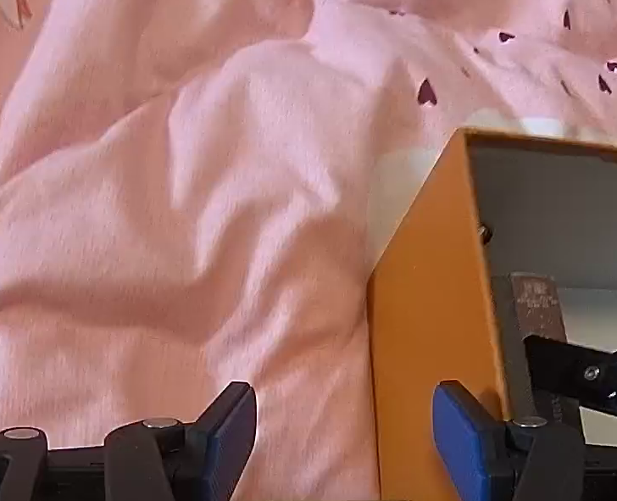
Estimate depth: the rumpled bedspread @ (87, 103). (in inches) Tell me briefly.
The camera is 11.2in from the rumpled bedspread @ (87, 103).
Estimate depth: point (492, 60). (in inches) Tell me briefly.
The camera is 14.6in from point (492, 60).
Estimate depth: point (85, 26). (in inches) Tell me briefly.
The camera is 11.6in from point (85, 26).
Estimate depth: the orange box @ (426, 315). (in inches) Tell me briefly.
The camera is 8.6in from the orange box @ (426, 315).
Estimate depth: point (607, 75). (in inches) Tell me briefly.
The camera is 14.8in from point (607, 75).
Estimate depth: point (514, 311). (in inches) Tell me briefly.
The camera is 9.4in from point (514, 311).
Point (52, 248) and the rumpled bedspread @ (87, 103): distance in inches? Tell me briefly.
Looks like 3.2in.
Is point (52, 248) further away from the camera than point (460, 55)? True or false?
false
